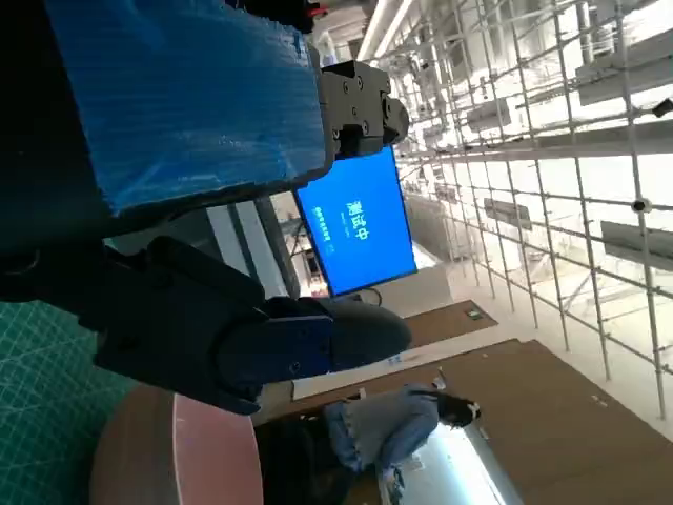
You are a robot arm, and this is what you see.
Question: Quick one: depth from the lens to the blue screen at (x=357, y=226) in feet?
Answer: 4.7 ft, roughly.

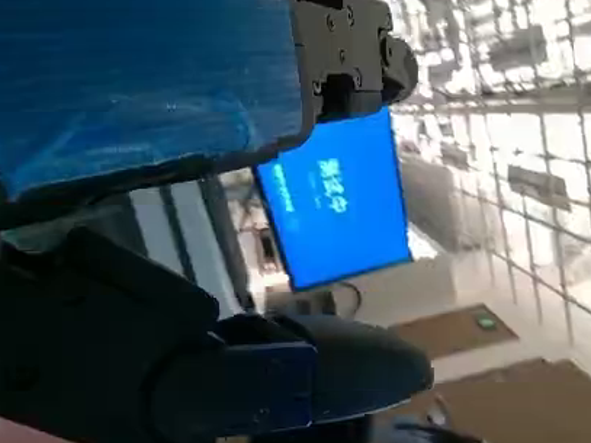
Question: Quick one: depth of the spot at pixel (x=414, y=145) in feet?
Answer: 17.0 ft, roughly.

